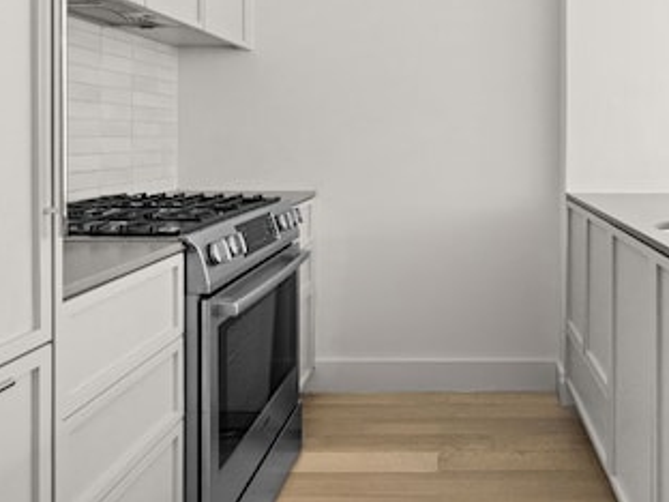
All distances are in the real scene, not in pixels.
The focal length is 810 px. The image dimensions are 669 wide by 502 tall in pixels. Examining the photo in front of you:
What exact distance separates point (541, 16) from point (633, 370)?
1.96 meters

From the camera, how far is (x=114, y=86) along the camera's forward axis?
3.10 m

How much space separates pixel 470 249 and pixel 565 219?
18.1 inches

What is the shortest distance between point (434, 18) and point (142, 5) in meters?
1.53

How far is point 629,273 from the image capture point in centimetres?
213

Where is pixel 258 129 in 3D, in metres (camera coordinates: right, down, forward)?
(-0.33, -0.54, 3.70)

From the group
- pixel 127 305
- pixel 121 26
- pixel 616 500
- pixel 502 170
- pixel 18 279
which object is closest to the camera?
pixel 18 279

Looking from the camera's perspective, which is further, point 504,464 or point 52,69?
point 504,464

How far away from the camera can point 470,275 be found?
3658 millimetres

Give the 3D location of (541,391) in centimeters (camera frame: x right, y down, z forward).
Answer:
(93, 63, 361)

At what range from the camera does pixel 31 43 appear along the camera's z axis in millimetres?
1328

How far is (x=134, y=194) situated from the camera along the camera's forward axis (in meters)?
3.22

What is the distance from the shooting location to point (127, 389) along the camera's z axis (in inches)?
67.0

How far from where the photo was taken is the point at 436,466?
2.87 m

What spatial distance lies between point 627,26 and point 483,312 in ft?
4.62

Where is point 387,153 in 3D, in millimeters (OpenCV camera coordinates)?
(238, -439, 3644)

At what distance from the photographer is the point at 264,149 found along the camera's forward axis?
3.71 metres

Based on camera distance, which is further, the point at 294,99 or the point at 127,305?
the point at 294,99

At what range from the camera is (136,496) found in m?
1.76

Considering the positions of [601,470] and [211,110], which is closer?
[601,470]

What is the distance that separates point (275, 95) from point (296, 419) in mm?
1446

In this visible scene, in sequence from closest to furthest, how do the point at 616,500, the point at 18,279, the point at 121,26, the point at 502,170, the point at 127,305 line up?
1. the point at 18,279
2. the point at 127,305
3. the point at 616,500
4. the point at 121,26
5. the point at 502,170

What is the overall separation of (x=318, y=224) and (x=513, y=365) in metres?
1.08
